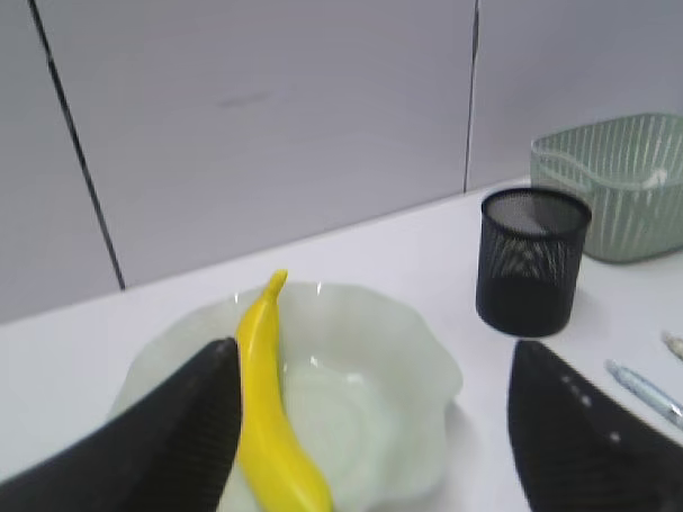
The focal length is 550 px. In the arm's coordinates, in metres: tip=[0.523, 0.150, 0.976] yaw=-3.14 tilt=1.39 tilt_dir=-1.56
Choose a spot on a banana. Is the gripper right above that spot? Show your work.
Banana: at (271, 421)
Where the gripper would land: below the image
Offset right in the image ≈ -0.060 m
Offset up in the image ≈ 0.141 m
Image right, in the arm's axes = (cos(yaw), sin(yaw)) = (cos(-3.14), sin(-3.14)) = (-1.000, -0.002)
Image up, in the arm's axes = (-sin(yaw), cos(yaw)) = (0.002, -1.000)
Move = offset right × image right + offset up × image up = -0.060 × (-1.000, -0.002) + 0.141 × (0.002, -1.000) = (0.060, -0.141) m
Target = tip + move = (0.523, 0.150) + (0.060, -0.141) = (0.583, 0.009) m
Distance to move = √(0.060² + (-0.141)²) = 0.153 m
Lined up (within 0.02 m)? 0.153 ≥ 0.02, so no
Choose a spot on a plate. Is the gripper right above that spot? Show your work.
Plate: at (416, 365)
Where the gripper would land: below the image
Offset right in the image ≈ 0.031 m
Offset up in the image ≈ 0.186 m
Image right, in the arm's axes = (cos(yaw), sin(yaw)) = (cos(-3.14), sin(-3.14)) = (-1.000, -0.002)
Image up, in the arm's axes = (-sin(yaw), cos(yaw)) = (0.002, -1.000)
Move = offset right × image right + offset up × image up = 0.031 × (-1.000, -0.002) + 0.186 × (0.002, -1.000) = (-0.031, -0.186) m
Target = tip + move = (0.523, 0.150) + (-0.031, -0.186) = (0.492, -0.036) m
Distance to move = √((-0.031)² + (-0.186)²) = 0.189 m
Lined up (within 0.02 m)? 0.189 ≥ 0.02, so no
